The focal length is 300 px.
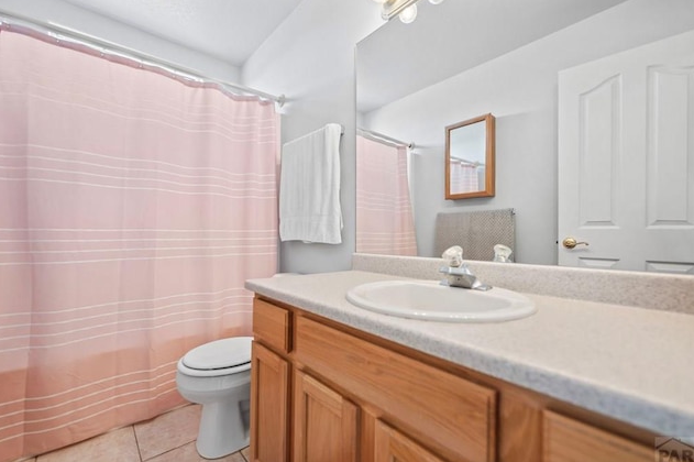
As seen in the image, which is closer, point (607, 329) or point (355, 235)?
point (607, 329)

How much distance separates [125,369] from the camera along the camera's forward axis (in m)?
1.56

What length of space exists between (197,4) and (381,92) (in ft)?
4.38

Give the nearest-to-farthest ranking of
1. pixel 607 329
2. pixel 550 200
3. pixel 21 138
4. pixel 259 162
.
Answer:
pixel 607 329
pixel 550 200
pixel 21 138
pixel 259 162

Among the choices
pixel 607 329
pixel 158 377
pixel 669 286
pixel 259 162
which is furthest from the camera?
pixel 259 162

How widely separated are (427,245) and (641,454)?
3.00 feet

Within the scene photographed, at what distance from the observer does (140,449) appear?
4.61 feet

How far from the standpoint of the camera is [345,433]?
2.41ft

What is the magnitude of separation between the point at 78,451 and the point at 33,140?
1.44 meters

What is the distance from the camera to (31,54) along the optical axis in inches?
52.7

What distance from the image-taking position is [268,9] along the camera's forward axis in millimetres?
1855

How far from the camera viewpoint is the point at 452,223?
116 cm

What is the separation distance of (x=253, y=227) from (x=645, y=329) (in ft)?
6.05

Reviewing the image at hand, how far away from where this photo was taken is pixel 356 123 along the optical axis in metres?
1.53

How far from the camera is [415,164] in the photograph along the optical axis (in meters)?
1.29

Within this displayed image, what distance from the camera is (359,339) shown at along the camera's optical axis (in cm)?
72

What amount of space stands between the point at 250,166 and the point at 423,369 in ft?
5.74

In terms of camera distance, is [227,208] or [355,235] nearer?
[355,235]

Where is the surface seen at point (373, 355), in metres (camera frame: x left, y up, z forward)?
(-0.06, -0.28, 0.67)

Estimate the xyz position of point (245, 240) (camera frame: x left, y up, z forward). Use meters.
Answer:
(0.66, -0.06, 1.95)

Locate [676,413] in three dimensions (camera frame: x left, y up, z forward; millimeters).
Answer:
(-355, -196, 322)

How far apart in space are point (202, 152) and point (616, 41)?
6.24ft
